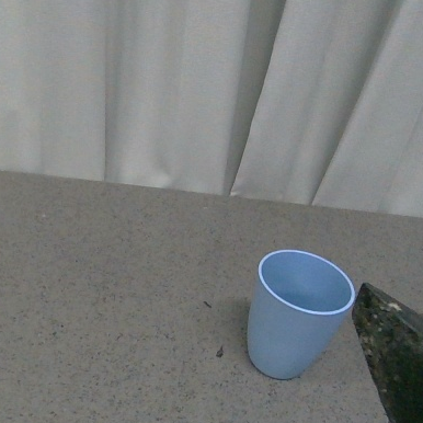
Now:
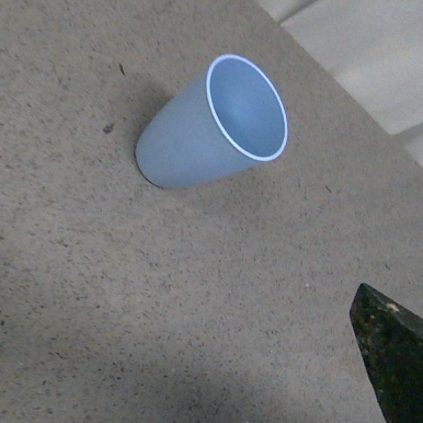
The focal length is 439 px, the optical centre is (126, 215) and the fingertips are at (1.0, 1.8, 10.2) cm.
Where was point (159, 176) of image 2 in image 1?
[279, 370]
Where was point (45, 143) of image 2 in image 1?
[177, 387]
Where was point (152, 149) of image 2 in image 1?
[258, 350]
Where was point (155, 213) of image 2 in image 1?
[296, 404]
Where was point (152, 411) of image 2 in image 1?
out of view
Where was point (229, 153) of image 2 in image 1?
[312, 320]
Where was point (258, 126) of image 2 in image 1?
[327, 288]
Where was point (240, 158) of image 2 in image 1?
[323, 319]
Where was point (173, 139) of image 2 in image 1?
[266, 334]
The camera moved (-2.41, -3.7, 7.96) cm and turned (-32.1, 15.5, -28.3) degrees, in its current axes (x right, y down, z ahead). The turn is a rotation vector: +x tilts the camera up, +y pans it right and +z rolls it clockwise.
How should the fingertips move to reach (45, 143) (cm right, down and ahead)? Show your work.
In image 1: (177, 387)
Lens distortion: small, but there's too little parallax to triangulate reliably
Depth by eye ~ 32.1 cm
Right of the camera = (x - centre x) * depth / focal length = (45 - 126) * 32.1 / 439 = -5.9 cm
Down from the camera = (y - centre y) * depth / focal length = (143 - 215) * 32.1 / 439 = -5.3 cm
From the fingertips = (right, down, depth) - fingertips = (-5.9, -5.3, 32.1) - (1.0, 1.8, 10.2) = (-6.9, -7.1, 21.9) cm
Between the fingers? no
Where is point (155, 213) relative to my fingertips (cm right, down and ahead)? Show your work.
In image 1: (296, 404)
Lens distortion: small, but there's too little parallax to triangulate reliably
Depth by eye ~ 36.1 cm
Right of the camera = (x - centre x) * depth / focal length = (155 - 126) * 36.1 / 439 = 2.4 cm
Down from the camera = (y - centre y) * depth / focal length = (213 - 215) * 36.1 / 439 = -0.2 cm
From the fingertips = (right, down, depth) - fingertips = (2.4, -0.2, 36.1) - (1.0, 1.8, 10.2) = (1.4, -2.0, 25.9) cm
Between the fingers? no
